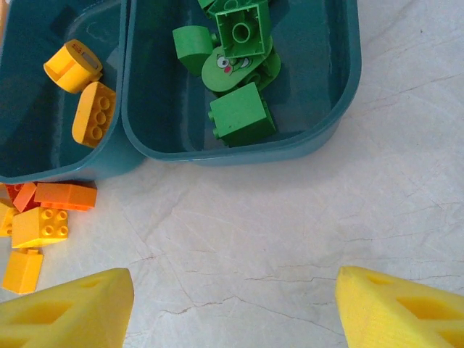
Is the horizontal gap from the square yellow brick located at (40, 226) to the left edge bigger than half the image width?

No

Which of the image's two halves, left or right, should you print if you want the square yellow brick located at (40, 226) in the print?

Left

